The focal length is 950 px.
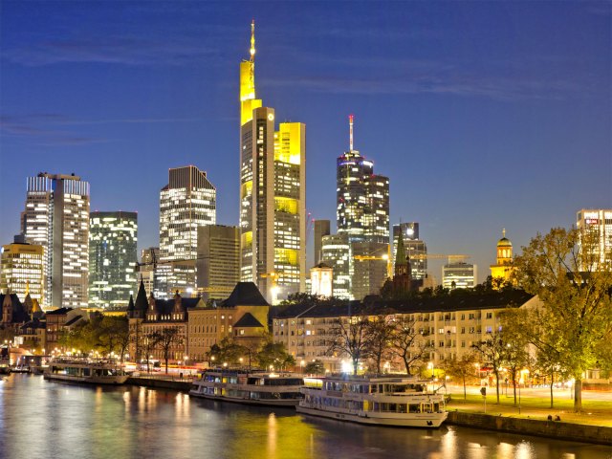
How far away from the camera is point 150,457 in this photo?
3076 inches

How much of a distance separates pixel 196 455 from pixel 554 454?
2924 centimetres

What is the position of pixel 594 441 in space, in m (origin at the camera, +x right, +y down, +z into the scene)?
(23.41, 17.20, 76.88)

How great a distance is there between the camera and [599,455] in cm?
7381

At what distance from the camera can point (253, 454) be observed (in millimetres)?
79312

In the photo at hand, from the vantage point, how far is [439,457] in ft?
251

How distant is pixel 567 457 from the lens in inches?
2928

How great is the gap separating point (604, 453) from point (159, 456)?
1412 inches

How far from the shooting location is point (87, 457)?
7825 centimetres

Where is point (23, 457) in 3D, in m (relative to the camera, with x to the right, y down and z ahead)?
(-23.33, 18.83, 78.19)

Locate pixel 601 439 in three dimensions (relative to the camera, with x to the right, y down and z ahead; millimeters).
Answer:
(23717, 16875, 76125)

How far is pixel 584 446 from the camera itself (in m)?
77.1

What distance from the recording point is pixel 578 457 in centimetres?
7406

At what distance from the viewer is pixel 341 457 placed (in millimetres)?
77375
